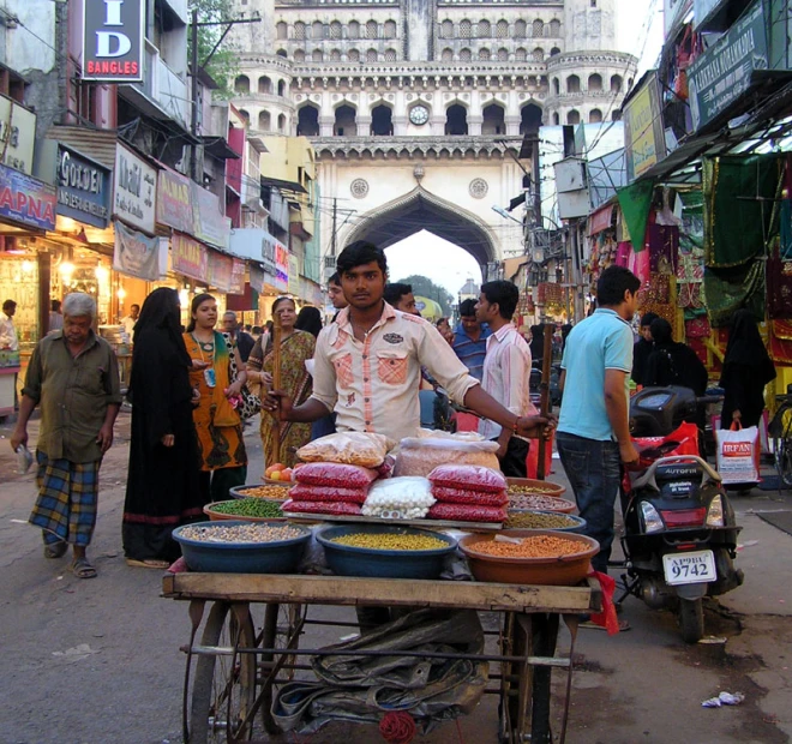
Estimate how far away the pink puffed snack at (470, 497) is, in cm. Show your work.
Edges: (432, 494), (508, 499)
True size ≈ 21.4 cm
Apparent size = √((508 − 432)² + (499 − 494)²) = 76 px
Focal length ≈ 910 px
Depth = focal length × true size ÷ apparent size = 910 × 21.4 ÷ 76 = 256.2 cm
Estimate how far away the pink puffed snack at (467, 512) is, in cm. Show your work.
Edges: (429, 510), (507, 515)
True size ≈ 22.2 cm
Apparent size = √((507 − 429)² + (515 − 510)²) = 78 px
Depth = focal length × true size ÷ apparent size = 910 × 22.2 ÷ 78 = 259.0 cm
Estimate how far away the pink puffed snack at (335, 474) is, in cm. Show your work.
Edges: (292, 471), (377, 477)
True size ≈ 24.7 cm
Apparent size = √((377 − 292)² + (477 − 471)²) = 85 px
Depth = focal length × true size ÷ apparent size = 910 × 24.7 ÷ 85 = 264.4 cm
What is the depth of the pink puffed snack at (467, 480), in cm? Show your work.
Edges: (427, 475), (507, 484)
True size ≈ 22.6 cm
Apparent size = √((507 − 427)² + (484 − 475)²) = 81 px
Depth = focal length × true size ÷ apparent size = 910 × 22.6 ÷ 81 = 253.9 cm
